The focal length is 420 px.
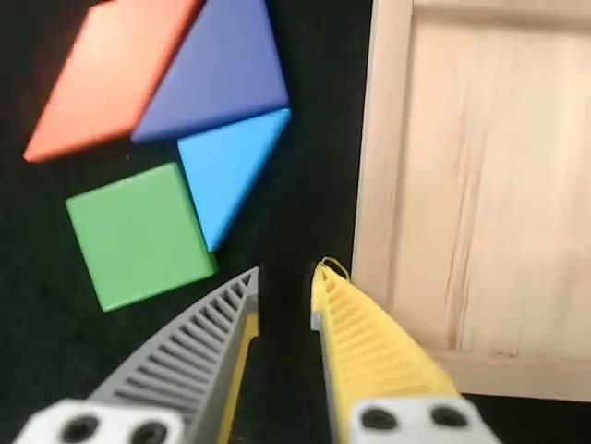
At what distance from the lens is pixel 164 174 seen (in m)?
0.117

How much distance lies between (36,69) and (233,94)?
0.201 feet

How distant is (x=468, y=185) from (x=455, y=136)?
0.015 meters

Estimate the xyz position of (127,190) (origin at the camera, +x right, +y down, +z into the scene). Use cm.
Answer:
(-4.4, -0.8, 11.7)

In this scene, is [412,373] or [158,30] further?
[158,30]

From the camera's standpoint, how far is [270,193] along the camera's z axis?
0.127 meters

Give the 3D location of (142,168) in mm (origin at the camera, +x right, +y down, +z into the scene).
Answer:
(-43, -15, 126)

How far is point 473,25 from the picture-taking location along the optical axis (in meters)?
0.120

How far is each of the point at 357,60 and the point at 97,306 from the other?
0.108 metres

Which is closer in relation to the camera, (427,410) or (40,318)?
(427,410)

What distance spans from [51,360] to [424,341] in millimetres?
116

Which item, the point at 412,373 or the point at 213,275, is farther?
the point at 213,275

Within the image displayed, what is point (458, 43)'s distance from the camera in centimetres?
12.0

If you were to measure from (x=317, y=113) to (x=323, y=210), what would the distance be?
29mm

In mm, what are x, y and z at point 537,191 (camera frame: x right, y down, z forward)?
(74, -8, 124)

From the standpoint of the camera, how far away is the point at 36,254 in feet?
0.424

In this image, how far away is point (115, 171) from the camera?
0.416 ft

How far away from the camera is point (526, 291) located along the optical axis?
0.127 m

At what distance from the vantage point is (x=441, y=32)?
0.395 feet

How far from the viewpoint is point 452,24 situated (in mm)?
120
